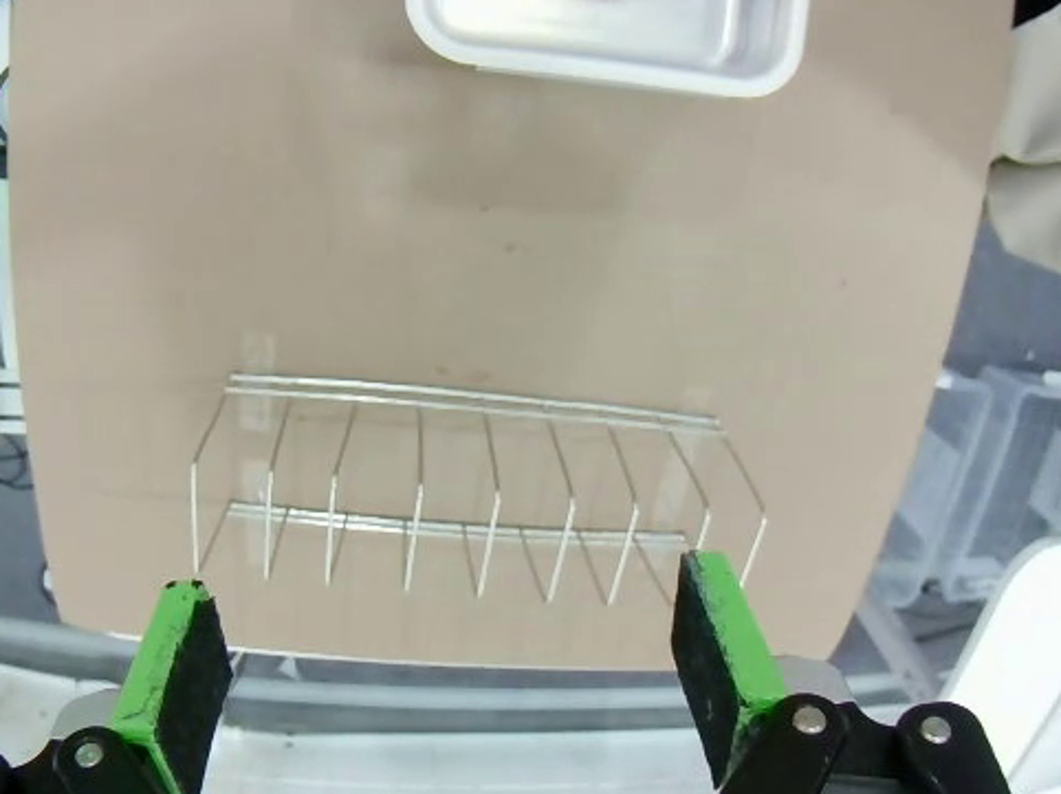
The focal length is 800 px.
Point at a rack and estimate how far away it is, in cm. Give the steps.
Location: (494, 484)
Opposite edges: (192, 471), (765, 517)
Size in the image = √((765 − 192)² + (517 − 471)²) = 575 px
Actual size ≈ 38.1 cm
Distance = focal length × actual size / size in the image = 800 × 38.1 / 575 = 53.0 cm
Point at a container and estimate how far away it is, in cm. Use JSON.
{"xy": [718, 31], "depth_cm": 39.1}
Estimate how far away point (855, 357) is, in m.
0.476
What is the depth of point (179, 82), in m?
0.388
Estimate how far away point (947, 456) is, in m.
1.461
